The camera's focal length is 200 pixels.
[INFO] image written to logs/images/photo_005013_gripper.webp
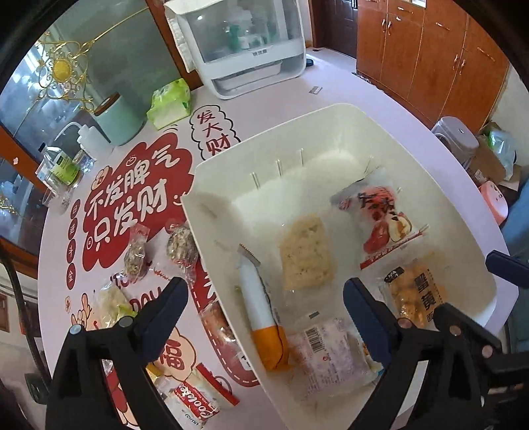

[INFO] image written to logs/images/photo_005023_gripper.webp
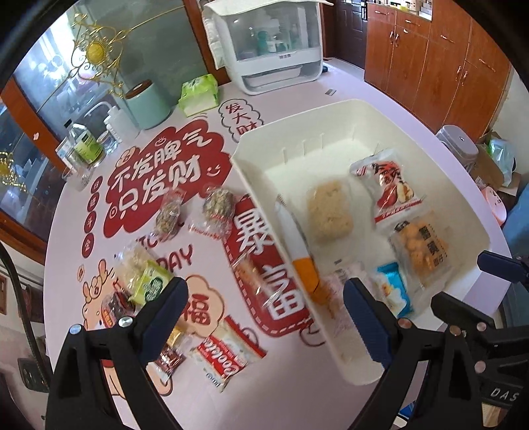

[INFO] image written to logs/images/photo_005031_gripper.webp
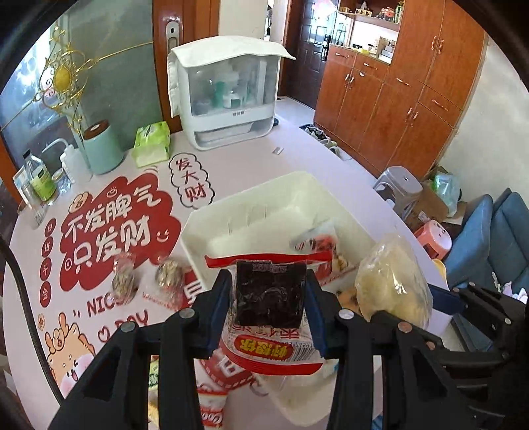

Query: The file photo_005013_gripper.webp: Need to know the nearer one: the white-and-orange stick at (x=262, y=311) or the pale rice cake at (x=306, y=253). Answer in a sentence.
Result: The white-and-orange stick is closer.
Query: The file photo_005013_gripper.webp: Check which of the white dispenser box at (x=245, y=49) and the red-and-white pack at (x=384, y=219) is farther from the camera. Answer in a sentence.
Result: The white dispenser box is deeper.
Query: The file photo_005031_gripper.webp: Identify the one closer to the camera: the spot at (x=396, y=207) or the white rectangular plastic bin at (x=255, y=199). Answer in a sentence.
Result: I'd say the white rectangular plastic bin at (x=255, y=199).
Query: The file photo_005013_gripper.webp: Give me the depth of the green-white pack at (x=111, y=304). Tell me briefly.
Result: Roughly 21.8 centimetres.
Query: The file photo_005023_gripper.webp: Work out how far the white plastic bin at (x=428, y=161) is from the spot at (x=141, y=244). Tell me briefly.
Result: About 44.9 centimetres.
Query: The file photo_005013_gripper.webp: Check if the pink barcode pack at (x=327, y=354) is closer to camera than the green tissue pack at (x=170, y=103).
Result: Yes.
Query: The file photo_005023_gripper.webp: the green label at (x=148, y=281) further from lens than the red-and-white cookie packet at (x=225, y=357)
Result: Yes.
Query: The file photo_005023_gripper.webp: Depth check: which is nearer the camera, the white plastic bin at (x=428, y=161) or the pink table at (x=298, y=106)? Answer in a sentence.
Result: It looks like the white plastic bin is nearer.
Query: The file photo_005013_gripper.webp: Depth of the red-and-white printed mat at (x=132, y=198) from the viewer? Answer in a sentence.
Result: I'd estimate 32.8 centimetres.
